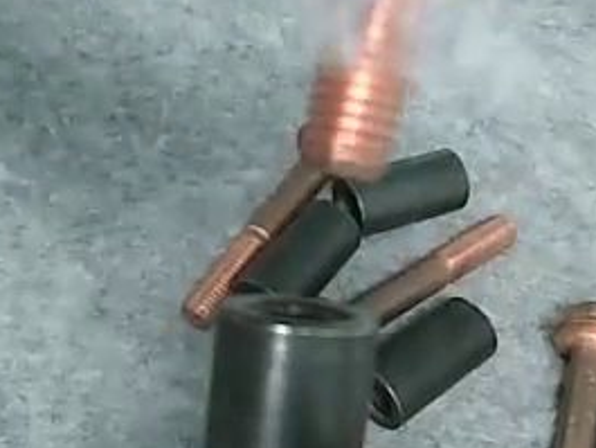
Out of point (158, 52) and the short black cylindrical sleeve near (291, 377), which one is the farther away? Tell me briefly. Farther: point (158, 52)
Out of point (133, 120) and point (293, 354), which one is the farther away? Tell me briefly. Farther: point (133, 120)
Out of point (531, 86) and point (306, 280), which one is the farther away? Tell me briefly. Farther: point (531, 86)
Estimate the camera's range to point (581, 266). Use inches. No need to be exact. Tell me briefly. 11in.
